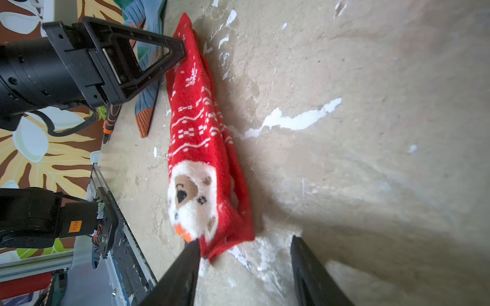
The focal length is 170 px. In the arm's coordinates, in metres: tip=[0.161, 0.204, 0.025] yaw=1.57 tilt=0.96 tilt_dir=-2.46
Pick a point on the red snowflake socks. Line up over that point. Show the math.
Red snowflake socks: at (198, 132)
Spot straight below the gripper: (267, 242)
Error right in the image ≈ -0.047 m
Error up in the image ≈ 0.073 m
Image right, in the arm's axes = (cos(yaw), sin(yaw)) = (cos(1.57), sin(1.57)) = (0.001, 1.000)
Image up, in the arm's axes = (-sin(yaw), cos(yaw)) = (-1.000, 0.001)
Move = error right × image right + error up × image up = -0.047 × (0.001, 1.000) + 0.073 × (-1.000, 0.001) = (-0.073, -0.047) m
New position = tip + move = (0.161, 0.204) + (-0.073, -0.047) = (0.088, 0.157) m
Length of the move = √((-0.073)² + (-0.047)²) = 0.087 m
Lined up before the move (within 0.02 m)? 0.087 ≥ 0.02, so no
